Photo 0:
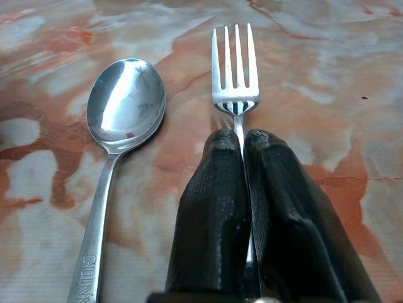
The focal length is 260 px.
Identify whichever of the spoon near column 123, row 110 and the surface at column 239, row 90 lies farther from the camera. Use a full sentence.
Comparing how far the spoon near column 123, row 110 and the surface at column 239, row 90 are from the camera, the farther is the surface at column 239, row 90.
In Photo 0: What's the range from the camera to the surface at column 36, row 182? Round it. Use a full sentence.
The z-distance from the camera to the surface at column 36, row 182 is 5 in.
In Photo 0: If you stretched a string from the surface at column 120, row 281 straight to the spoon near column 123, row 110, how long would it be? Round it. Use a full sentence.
Between the surface at column 120, row 281 and the spoon near column 123, row 110, the distance is 3 in.
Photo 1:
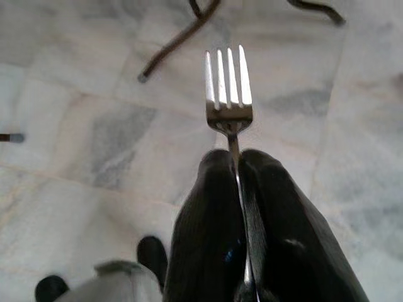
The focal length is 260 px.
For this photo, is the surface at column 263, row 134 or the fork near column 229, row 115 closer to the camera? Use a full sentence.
When the surface at column 263, row 134 and the fork near column 229, row 115 are compared by distance to the camera, the closer is the fork near column 229, row 115.
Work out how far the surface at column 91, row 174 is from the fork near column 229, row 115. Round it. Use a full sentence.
As the crow flies, the surface at column 91, row 174 to the fork near column 229, row 115 is 26 in.
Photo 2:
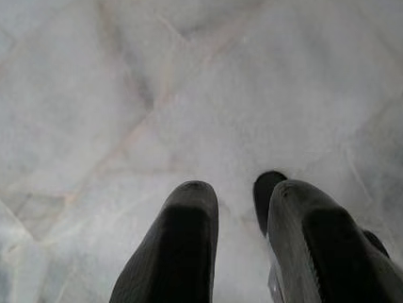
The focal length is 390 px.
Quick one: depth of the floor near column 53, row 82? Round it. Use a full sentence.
The distance from the camera to the floor near column 53, row 82 is 29 in.
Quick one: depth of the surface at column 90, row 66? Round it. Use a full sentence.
The z-distance from the camera to the surface at column 90, row 66 is 29 in.
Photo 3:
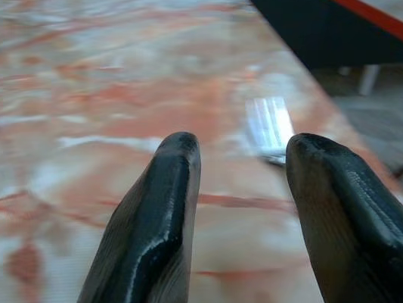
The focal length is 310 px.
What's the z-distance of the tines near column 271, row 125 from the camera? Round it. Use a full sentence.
Measured from the camera, the tines near column 271, row 125 are 8 in away.
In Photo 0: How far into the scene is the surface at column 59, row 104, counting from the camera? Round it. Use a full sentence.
The range from the camera to the surface at column 59, row 104 is 6 in.
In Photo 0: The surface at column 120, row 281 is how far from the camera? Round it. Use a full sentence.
From the lens, the surface at column 120, row 281 is about 3 in away.
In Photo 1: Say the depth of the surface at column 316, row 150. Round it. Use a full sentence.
Looking through the camera, the surface at column 316, row 150 is about 27 in away.
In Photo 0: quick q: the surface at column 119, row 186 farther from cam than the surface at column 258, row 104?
Nope.
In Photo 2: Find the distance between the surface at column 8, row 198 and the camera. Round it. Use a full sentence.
The distance from the camera to the surface at column 8, row 198 comes out to 30 in.
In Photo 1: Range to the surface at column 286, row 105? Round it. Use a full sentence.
The surface at column 286, row 105 lies at roughly 29 in from the camera.
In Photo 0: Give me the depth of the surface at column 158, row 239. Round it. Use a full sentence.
Relative to the camera, the surface at column 158, row 239 sits at a depth of 4 in.
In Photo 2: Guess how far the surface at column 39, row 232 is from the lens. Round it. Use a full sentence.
The scene depth at the surface at column 39, row 232 is 29 in.
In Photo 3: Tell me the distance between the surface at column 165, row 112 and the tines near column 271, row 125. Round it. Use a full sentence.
The estimated distance from the tines near column 271, row 125 to the surface at column 165, row 112 is 3 in.
